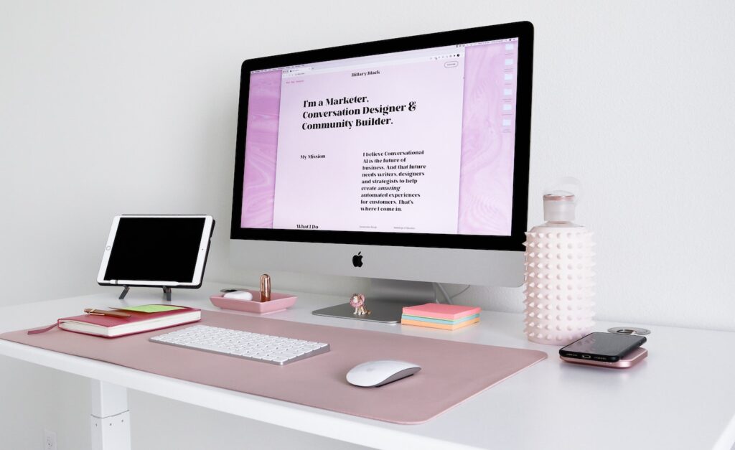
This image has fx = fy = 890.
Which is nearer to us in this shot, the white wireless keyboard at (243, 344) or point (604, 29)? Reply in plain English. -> Looking at the white wireless keyboard at (243, 344) and point (604, 29), what sits nearer the lens is the white wireless keyboard at (243, 344).
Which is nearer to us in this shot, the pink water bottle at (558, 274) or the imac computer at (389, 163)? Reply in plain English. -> Looking at the pink water bottle at (558, 274) and the imac computer at (389, 163), what sits nearer the lens is the pink water bottle.
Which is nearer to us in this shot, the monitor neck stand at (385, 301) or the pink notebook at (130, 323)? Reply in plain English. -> Looking at the monitor neck stand at (385, 301) and the pink notebook at (130, 323), what sits nearer the lens is the pink notebook.
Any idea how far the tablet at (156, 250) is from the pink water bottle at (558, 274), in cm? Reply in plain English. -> distance from the tablet at (156, 250) to the pink water bottle at (558, 274) is roughly 89.7cm
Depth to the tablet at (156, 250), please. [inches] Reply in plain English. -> Along the camera's viewing axis, the tablet at (156, 250) is 73.6in out.
